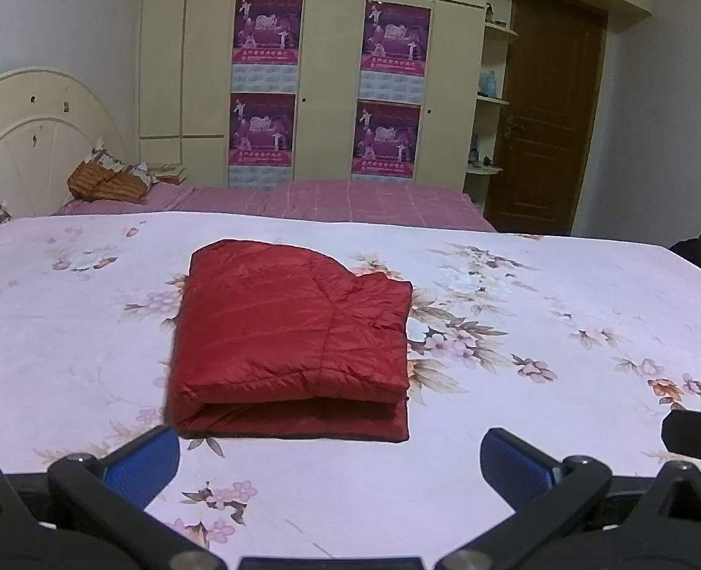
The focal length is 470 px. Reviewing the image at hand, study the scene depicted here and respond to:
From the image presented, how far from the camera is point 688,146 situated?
226.6cm

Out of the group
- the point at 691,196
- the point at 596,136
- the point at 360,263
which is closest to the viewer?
the point at 360,263

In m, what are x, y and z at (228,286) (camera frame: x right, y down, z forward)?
(-0.134, 0.000, 0.507)

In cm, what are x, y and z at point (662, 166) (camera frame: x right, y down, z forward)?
(208.1, -82.8, 255.4)

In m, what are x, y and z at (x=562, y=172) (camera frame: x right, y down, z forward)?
(1.680, -0.909, 3.378)

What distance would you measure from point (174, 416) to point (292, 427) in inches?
4.11

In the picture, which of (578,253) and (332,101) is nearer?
(578,253)

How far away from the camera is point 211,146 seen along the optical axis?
2672 millimetres

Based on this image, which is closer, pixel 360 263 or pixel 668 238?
pixel 360 263

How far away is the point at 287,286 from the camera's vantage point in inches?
19.82

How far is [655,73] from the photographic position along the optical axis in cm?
248.3

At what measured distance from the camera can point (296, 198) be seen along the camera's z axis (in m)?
2.08

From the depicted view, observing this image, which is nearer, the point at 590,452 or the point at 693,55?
the point at 590,452

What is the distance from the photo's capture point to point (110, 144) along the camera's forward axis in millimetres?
2124

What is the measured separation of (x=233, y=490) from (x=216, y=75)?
8.755 feet

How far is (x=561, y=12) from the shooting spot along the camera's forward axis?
2.82 m

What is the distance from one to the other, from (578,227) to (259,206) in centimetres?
281.7

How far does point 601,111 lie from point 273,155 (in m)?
2.56

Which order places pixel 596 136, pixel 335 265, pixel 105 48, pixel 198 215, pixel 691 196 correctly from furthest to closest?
pixel 596 136
pixel 691 196
pixel 105 48
pixel 198 215
pixel 335 265

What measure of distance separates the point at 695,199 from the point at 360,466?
2905 millimetres

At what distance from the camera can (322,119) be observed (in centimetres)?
267.7

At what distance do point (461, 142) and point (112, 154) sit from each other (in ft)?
6.68

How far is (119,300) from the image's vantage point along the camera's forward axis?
23.27 inches
